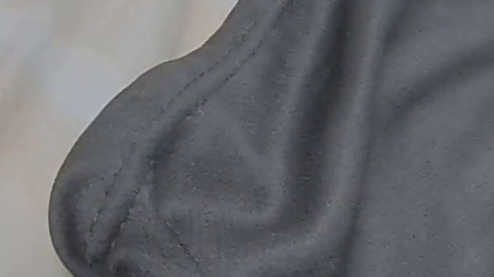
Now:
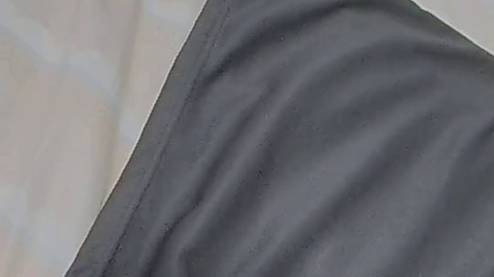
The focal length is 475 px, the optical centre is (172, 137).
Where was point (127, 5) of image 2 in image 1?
out of view
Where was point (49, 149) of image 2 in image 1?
out of view
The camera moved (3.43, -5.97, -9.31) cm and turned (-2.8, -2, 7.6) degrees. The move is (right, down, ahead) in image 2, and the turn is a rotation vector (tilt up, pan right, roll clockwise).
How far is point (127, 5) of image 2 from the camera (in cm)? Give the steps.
Match in image 1: out of view, so can't triangulate
Estimated depth ≈ 27.4 cm
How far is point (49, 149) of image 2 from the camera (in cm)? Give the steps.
Match in image 1: out of view, so can't triangulate
Estimated depth ≈ 22.7 cm
